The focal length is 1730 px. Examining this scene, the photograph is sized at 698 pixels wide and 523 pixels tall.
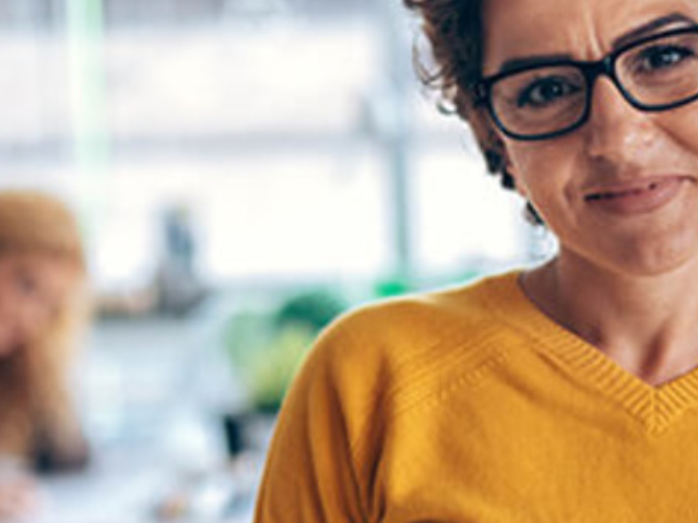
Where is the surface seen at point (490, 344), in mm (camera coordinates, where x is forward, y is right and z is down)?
(1018, 83, 49)

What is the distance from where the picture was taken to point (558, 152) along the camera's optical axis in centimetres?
98

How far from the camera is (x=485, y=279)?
1.07 m

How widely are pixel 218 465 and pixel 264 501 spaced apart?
185 cm

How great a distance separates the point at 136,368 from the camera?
520 centimetres

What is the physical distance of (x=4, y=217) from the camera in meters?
2.87

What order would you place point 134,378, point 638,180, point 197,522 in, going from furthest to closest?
point 134,378 → point 197,522 → point 638,180

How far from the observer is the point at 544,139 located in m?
0.98

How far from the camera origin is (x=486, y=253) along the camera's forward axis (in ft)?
18.0

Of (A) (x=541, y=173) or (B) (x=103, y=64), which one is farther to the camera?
(B) (x=103, y=64)

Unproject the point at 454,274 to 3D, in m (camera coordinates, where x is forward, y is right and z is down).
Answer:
(4.23, 0.26, 0.03)

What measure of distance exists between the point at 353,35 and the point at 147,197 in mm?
836

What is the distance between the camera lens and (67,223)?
9.63ft

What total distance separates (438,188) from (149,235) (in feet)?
3.08

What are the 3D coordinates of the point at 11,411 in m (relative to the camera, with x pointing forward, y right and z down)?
(2.98, -0.58, 0.26)

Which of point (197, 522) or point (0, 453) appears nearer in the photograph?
point (197, 522)

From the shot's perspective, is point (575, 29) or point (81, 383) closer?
point (575, 29)

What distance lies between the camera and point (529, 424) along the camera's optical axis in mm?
989

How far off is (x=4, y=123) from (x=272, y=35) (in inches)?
35.6

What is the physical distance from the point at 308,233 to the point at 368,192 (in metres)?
0.23

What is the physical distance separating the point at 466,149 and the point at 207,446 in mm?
1932

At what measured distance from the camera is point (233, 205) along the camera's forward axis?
563 centimetres

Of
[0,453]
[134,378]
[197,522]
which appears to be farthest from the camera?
[134,378]
